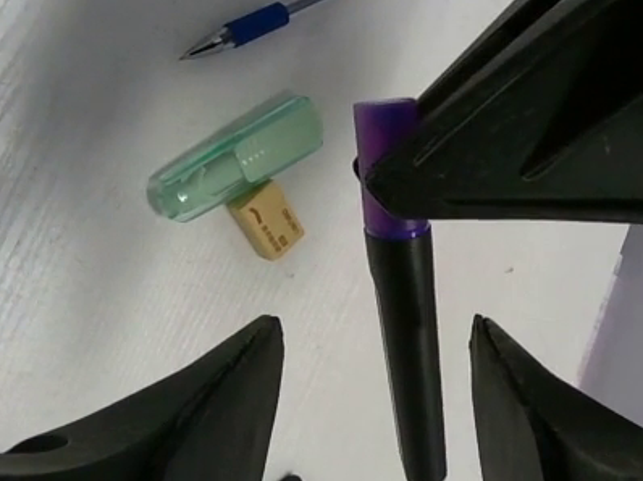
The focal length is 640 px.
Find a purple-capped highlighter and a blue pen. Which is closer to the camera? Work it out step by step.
Purple-capped highlighter: at (398, 244), depth ≈ 15.1 cm
Blue pen: at (273, 16), depth ≈ 27.2 cm
Depths: 15.1 < 27.2
Closer: purple-capped highlighter
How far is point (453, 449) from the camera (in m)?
0.456
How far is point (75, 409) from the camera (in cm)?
24.9
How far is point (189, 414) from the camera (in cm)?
8.8
